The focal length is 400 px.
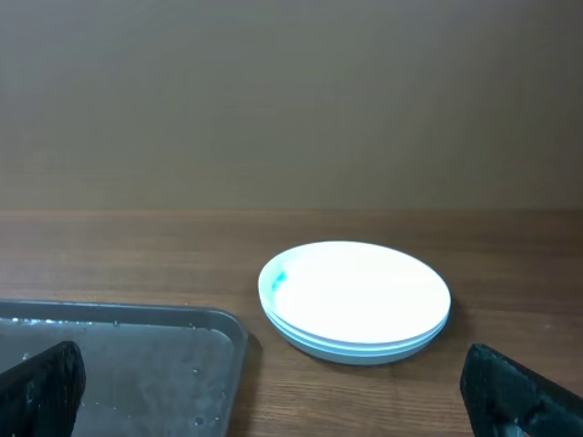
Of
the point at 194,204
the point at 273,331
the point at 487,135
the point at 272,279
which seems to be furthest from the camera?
the point at 194,204

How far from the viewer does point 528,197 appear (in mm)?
601

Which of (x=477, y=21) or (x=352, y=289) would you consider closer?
(x=352, y=289)

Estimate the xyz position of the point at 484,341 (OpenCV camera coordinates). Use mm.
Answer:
(172, 110, 359)

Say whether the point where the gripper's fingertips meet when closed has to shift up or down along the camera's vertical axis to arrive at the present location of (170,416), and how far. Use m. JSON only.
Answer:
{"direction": "down", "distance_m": 0.114}

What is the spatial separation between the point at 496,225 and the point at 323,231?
243mm

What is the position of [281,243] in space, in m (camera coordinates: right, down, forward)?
(-0.015, 0.034, 0.533)

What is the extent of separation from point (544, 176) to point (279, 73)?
0.411 metres

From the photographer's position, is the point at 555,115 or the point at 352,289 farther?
the point at 555,115

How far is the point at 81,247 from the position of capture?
1.766 feet

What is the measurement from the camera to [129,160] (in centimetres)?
61.1

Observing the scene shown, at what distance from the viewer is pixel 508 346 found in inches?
13.93

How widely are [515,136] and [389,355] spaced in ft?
1.328

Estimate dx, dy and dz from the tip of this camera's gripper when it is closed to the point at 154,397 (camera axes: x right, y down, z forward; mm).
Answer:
(-104, 107, 211)

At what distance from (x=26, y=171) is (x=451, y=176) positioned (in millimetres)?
678

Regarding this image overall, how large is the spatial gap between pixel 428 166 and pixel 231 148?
29.3cm

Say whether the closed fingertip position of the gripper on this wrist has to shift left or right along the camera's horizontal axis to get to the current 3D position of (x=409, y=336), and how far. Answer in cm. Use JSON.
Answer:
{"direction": "right", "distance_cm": 10.0}

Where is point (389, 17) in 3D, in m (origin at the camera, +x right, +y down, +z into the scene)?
(0.124, -0.256, 0.505)

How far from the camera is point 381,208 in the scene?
2.041 ft

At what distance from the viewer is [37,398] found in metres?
0.074

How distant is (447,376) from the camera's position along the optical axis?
32.3 cm

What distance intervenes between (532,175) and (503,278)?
8.72 inches

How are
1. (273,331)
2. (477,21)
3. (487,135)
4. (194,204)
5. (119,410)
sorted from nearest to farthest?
(119,410)
(273,331)
(477,21)
(487,135)
(194,204)

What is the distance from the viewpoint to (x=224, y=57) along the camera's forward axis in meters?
0.536

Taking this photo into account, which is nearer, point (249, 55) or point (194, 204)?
point (249, 55)

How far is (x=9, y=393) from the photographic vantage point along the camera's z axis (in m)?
0.067

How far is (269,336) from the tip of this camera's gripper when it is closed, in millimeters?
285
